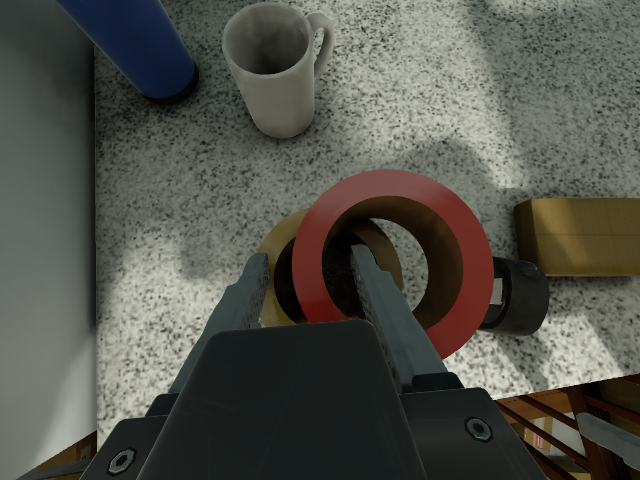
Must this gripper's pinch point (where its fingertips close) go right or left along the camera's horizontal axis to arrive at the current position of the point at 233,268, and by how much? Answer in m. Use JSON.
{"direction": "left", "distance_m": 0.088}

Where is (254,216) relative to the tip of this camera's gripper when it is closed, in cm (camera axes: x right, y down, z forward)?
(-6.7, -4.0, 13.0)

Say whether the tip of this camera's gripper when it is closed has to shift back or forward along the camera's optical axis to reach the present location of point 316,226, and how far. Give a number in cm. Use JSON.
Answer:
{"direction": "back", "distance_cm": 2.2}

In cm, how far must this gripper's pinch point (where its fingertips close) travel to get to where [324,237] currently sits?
2.9

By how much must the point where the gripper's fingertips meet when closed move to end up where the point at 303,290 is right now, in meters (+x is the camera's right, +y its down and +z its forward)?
(-0.002, 0.013, -0.028)

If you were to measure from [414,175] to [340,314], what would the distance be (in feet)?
0.290

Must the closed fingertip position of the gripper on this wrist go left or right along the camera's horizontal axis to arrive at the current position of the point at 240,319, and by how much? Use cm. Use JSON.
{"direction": "left", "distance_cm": 2.5}

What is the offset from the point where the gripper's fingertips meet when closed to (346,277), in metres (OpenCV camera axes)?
(0.035, 0.027, 0.115)

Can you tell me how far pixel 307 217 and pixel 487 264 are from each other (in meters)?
0.100

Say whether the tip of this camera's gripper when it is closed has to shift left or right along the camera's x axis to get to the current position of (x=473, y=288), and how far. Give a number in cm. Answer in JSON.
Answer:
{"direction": "right", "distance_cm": 8.7}

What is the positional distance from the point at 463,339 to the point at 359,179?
100mm

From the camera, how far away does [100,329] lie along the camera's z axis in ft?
0.907

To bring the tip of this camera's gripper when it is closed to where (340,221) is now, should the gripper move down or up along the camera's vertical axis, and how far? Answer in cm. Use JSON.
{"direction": "up", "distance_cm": 2.5}

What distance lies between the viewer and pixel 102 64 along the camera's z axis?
33.8 cm

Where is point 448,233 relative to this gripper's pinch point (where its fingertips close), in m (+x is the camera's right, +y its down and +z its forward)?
(0.079, -0.017, -0.018)

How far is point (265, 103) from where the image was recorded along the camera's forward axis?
0.253 metres

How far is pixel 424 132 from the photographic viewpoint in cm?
31.5

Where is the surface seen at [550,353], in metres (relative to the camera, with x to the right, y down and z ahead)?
(0.232, 0.114, 0.266)

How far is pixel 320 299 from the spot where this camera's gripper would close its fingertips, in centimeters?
3.5

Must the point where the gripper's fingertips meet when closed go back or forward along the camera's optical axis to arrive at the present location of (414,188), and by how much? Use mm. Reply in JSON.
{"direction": "back", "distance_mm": 18}
